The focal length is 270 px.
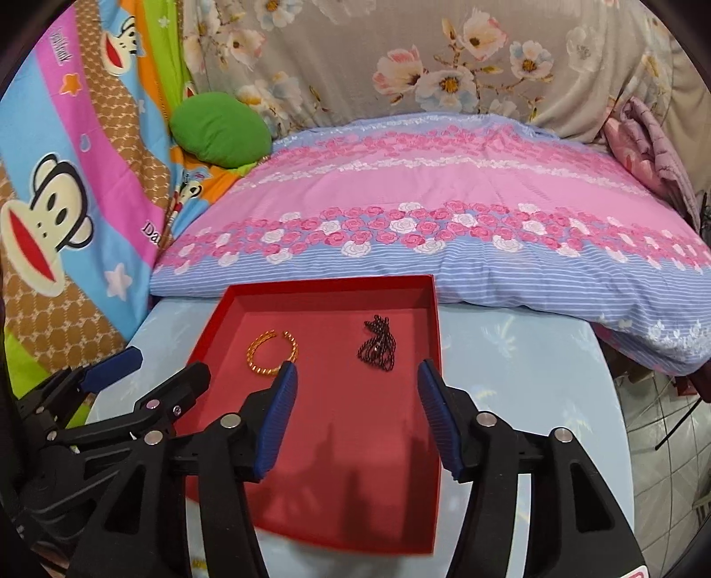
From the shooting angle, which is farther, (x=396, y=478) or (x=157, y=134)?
(x=157, y=134)

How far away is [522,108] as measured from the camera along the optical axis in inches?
26.54

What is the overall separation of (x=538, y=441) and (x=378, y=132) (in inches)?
34.71

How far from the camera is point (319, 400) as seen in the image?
0.800 feet

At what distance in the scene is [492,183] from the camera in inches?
16.92

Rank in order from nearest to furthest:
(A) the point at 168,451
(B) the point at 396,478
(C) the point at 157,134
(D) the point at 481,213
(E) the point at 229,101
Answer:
(A) the point at 168,451, (B) the point at 396,478, (D) the point at 481,213, (C) the point at 157,134, (E) the point at 229,101

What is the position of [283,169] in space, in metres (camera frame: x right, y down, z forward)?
(-0.193, -0.340, 0.645)

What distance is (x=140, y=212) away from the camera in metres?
0.40

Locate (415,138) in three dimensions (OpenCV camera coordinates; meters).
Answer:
(0.164, -0.452, 0.670)

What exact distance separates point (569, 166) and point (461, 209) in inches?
17.72

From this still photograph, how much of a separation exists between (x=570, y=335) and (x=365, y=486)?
0.26 meters

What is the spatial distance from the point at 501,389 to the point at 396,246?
0.21 metres

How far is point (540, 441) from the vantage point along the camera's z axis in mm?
67

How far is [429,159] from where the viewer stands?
54.4cm

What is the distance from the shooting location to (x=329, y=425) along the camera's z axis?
225mm

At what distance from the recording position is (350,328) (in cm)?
29.8

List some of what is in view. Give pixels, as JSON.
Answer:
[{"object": "gold open bangle", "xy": [271, 354]}, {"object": "bunched dark bead bracelet", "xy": [378, 345]}, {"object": "shallow red tray", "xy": [432, 329]}]
